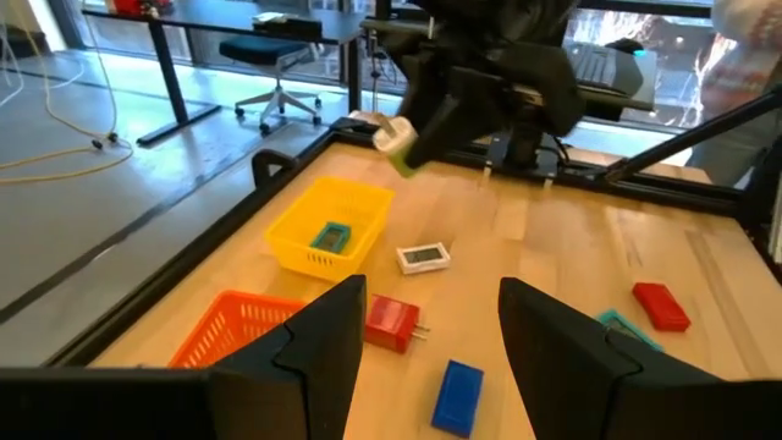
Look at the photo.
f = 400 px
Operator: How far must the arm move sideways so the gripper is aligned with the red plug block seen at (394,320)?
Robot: Something like 0.012 meters to the left.
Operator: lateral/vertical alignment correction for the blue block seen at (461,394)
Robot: You'd go 0.049 meters to the right and 0.207 meters down.
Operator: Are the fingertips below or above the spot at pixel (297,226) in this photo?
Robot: In the photo, the fingertips are below the spot at pixel (297,226).
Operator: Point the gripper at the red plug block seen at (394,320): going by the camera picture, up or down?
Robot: In the picture, down.
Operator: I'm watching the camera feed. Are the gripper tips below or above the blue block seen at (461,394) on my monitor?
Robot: The gripper tips appear above the blue block seen at (461,394) in the picture.
